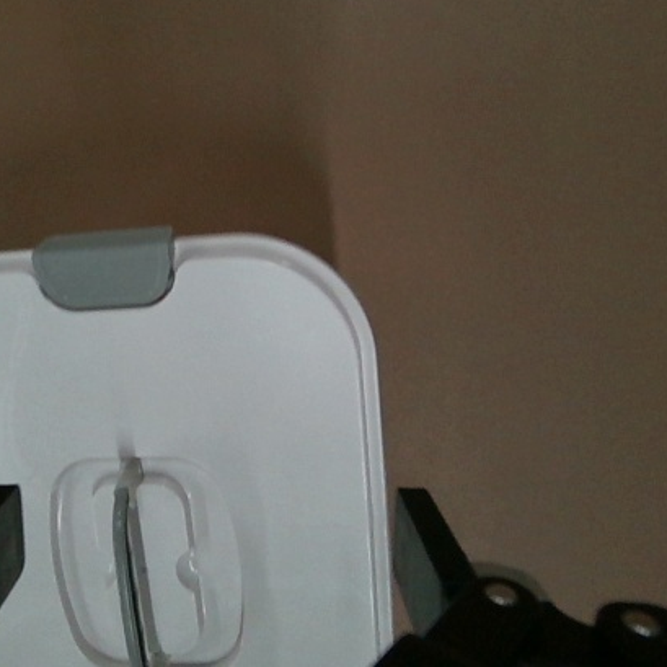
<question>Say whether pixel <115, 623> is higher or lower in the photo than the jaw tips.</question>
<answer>lower</answer>
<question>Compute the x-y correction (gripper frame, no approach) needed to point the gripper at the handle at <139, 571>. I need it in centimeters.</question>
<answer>left by 4.5 cm / down by 9.6 cm</answer>
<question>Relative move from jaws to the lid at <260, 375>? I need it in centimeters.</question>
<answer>right by 1.5 cm / up by 1.0 cm / forward by 12.3 cm</answer>
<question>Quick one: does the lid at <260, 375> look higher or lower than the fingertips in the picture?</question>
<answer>higher</answer>
